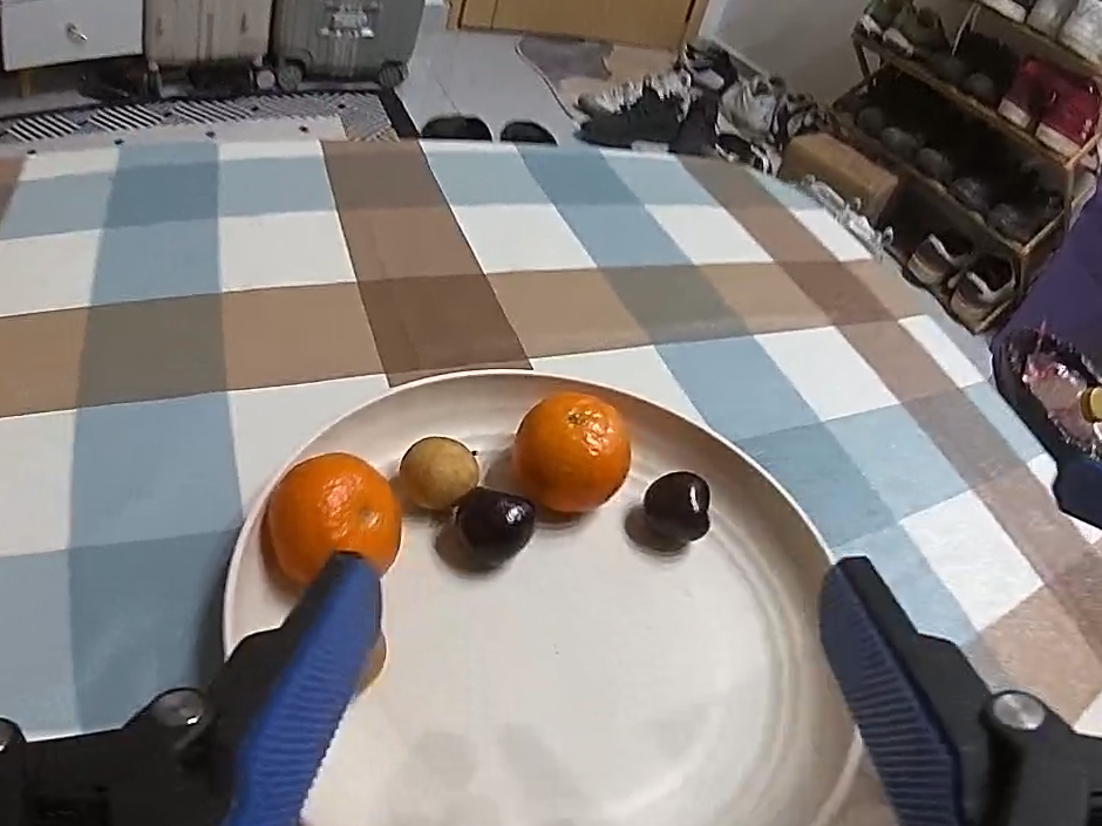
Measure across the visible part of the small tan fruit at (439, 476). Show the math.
Physical size: about 2.7 cm
Edge pixels: (409, 446), (461, 498)
Size in pixels = sqrt((461 - 409)^2 + (498 - 446)^2) = 74 px
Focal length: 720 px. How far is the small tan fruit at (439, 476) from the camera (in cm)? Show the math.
Depth = focal length * physical size / size in pixels = 720 * 2.7 / 74 = 26.3 cm
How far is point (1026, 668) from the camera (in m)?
0.29
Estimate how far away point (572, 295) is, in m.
0.42
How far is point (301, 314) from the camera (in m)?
0.34
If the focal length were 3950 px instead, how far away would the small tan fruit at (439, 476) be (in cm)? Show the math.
Depth = focal length * physical size / size in pixels = 3950 * 2.7 / 74 = 144.1 cm
